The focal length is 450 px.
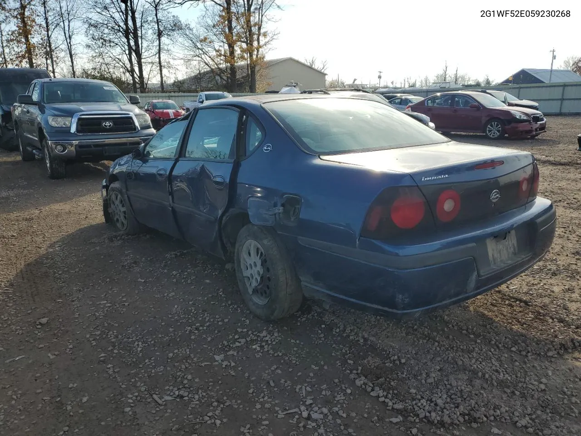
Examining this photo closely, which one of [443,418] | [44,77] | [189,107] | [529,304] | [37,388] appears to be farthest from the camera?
[189,107]

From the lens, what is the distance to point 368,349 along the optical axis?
2867 mm

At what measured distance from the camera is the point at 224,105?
373cm

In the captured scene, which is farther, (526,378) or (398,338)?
(398,338)

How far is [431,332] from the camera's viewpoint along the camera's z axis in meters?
3.00

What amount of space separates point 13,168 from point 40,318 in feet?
30.3

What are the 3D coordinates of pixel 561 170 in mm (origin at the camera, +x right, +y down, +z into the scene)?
(5123, -897, 8430)

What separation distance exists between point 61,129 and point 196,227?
626 cm

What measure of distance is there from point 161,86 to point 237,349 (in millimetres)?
38733

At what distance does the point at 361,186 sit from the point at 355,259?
0.41 metres

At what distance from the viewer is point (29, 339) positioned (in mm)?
3207

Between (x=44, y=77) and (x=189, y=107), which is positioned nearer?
(x=44, y=77)

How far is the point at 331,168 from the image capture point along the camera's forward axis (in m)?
2.69

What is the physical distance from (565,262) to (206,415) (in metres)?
3.40

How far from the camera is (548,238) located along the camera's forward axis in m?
3.08

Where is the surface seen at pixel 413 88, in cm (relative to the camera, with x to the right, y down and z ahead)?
(1044, -1098, 3788)

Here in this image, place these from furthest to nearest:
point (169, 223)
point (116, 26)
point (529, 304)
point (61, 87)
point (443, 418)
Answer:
point (116, 26)
point (61, 87)
point (169, 223)
point (529, 304)
point (443, 418)

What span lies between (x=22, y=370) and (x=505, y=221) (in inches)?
125

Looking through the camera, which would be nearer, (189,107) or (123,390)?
(123,390)

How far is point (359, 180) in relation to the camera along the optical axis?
250 centimetres

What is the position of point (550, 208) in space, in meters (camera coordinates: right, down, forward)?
(1.85, -0.07, 3.16)

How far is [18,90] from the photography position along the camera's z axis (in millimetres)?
14219

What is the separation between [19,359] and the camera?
296 cm
